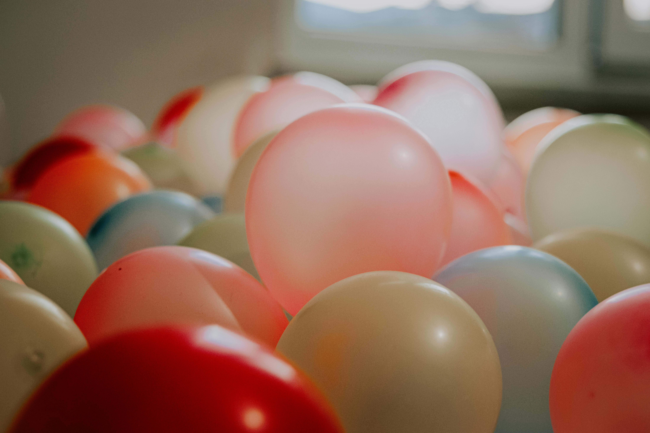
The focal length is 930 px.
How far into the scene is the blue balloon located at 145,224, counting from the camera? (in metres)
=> approximately 1.394 m
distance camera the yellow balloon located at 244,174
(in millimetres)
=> approximately 1429 mm
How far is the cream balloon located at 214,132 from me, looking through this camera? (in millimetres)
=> approximately 1828 mm
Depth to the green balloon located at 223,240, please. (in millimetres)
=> approximately 1274 mm
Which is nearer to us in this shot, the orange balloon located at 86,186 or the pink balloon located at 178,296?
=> the pink balloon
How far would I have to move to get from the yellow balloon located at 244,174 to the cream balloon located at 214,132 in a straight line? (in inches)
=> approximately 16.6 in
